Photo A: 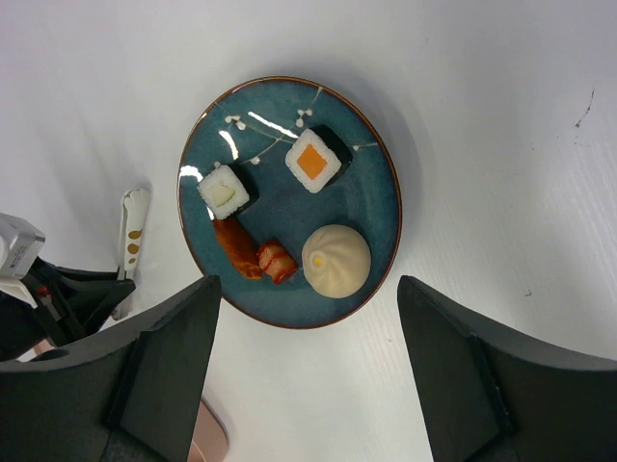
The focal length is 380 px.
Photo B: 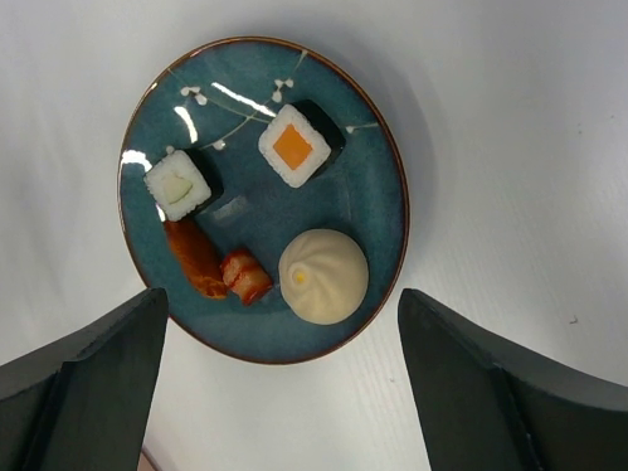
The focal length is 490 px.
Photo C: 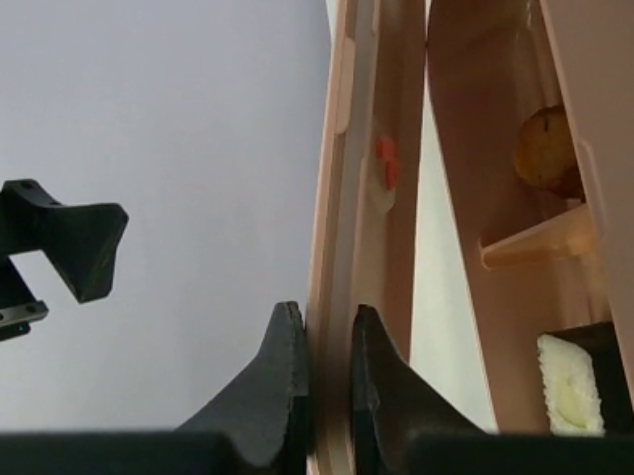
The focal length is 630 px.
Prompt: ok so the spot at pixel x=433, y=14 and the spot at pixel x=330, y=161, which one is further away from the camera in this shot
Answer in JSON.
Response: {"result": "spot at pixel x=433, y=14"}

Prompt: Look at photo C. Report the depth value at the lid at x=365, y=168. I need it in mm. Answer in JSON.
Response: {"result_mm": 141}

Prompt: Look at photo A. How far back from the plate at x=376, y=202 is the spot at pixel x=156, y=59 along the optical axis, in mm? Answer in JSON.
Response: {"result_mm": 80}

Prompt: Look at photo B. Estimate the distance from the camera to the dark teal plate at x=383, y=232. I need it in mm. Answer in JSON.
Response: {"result_mm": 296}

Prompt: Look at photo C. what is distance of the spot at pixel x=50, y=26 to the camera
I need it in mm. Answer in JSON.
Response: {"result_mm": 740}

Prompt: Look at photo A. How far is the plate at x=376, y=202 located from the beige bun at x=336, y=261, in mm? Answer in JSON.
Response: {"result_mm": 55}

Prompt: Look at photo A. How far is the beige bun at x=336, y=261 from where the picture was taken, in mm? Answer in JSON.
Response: {"result_mm": 284}

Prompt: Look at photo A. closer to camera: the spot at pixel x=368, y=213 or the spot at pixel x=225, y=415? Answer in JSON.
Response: {"result": "spot at pixel x=368, y=213"}

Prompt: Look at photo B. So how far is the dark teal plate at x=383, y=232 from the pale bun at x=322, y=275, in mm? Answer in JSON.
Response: {"result_mm": 45}

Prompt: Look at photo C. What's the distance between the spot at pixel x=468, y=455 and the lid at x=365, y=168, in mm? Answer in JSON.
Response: {"result_mm": 109}

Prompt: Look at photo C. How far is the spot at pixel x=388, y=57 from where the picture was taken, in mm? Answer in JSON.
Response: {"result_mm": 166}

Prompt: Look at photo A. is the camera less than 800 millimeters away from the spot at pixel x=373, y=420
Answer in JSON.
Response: {"result": true}

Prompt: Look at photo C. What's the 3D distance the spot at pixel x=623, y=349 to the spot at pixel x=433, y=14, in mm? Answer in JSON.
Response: {"result_mm": 146}

